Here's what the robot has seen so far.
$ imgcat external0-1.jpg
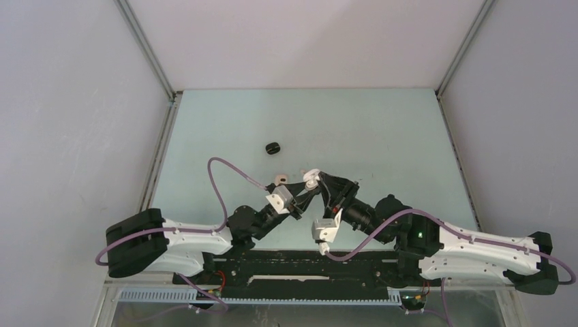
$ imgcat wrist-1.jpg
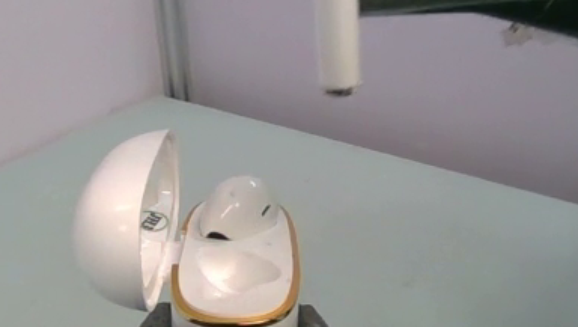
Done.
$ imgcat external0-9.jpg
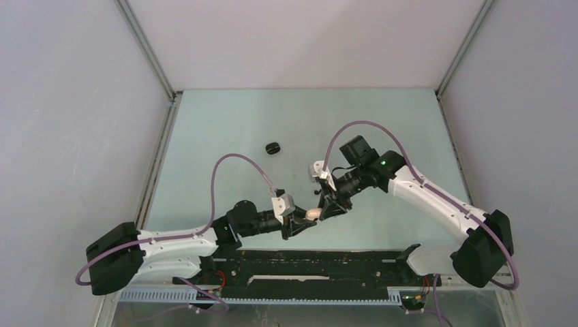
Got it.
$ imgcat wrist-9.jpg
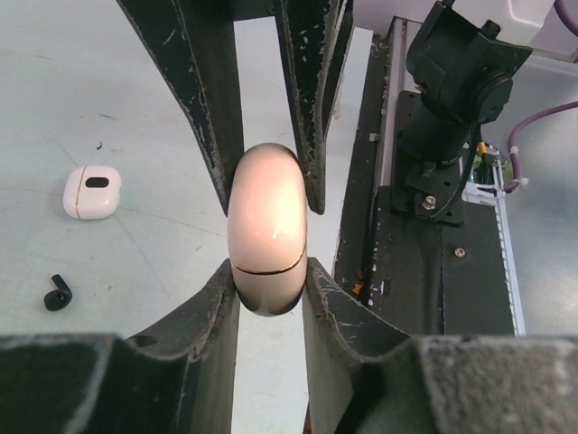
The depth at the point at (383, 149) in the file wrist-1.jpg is 81.2 cm.
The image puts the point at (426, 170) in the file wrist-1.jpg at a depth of 71.5 cm.
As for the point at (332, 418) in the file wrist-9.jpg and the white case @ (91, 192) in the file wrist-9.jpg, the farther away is the white case @ (91, 192) in the file wrist-9.jpg.
